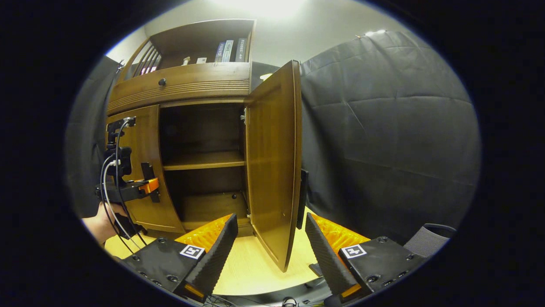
measured depth of the surface at x=354, y=227 - 0.734m.
measured depth of the surface at x=212, y=188 - 0.783m.
measured depth of the surface at x=269, y=263 - 0.349m.
measured depth of the surface at x=254, y=256 - 0.385m.
measured depth of the surface at x=171, y=73 - 0.287m.
measured depth of the surface at x=320, y=87 - 0.907m.
measured depth of the surface at x=354, y=218 - 0.745m.
